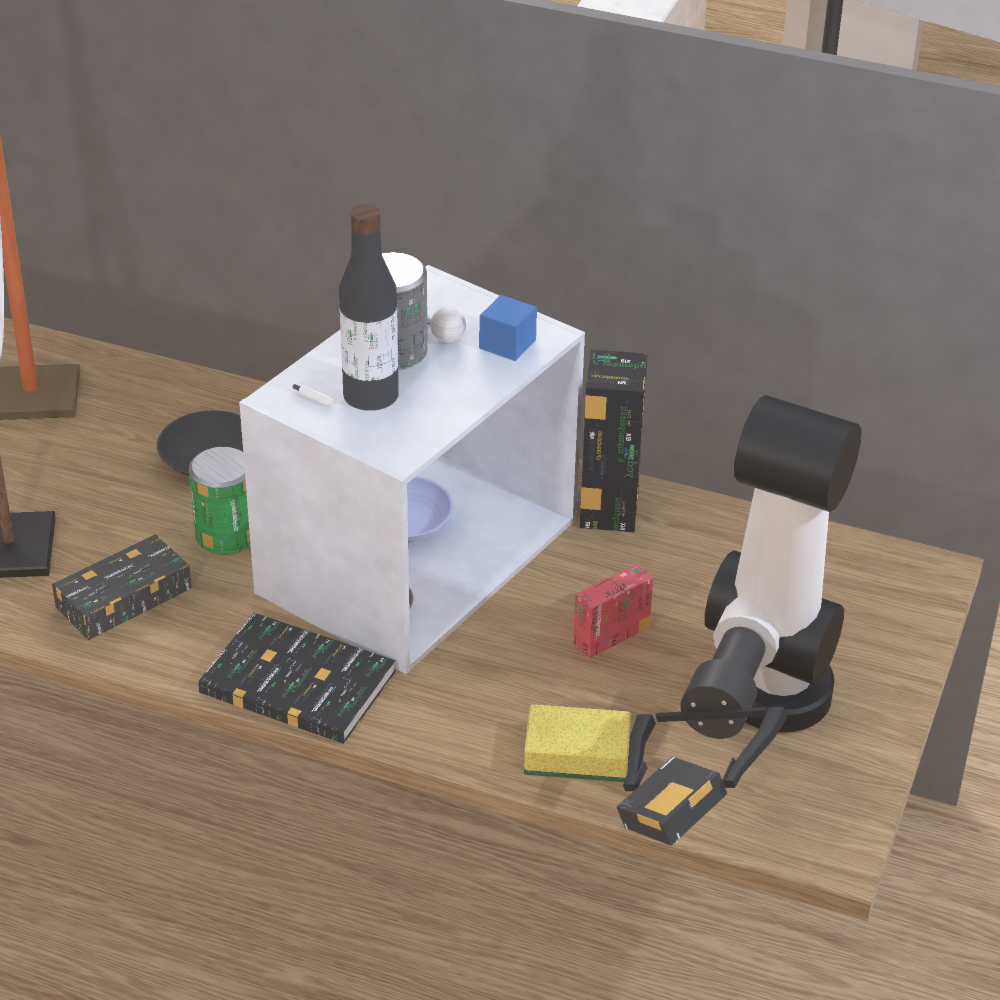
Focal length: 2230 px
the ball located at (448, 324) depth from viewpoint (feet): 8
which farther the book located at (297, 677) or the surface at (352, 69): surface at (352, 69)
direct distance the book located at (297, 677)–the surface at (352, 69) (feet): 3
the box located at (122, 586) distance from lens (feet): 8
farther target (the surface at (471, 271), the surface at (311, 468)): surface at (471, 271)
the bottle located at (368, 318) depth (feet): 8
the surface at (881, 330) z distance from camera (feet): 9
